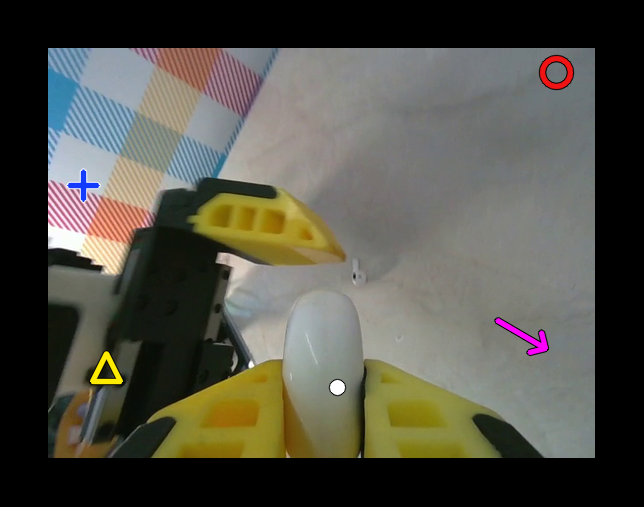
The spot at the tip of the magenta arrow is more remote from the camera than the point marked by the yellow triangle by 3 inches.
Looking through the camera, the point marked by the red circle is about 10 inches away.
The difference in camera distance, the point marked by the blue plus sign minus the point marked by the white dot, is 21 inches.
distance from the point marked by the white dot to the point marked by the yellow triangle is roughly 5 inches
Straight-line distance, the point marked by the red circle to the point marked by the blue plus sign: 28 inches.
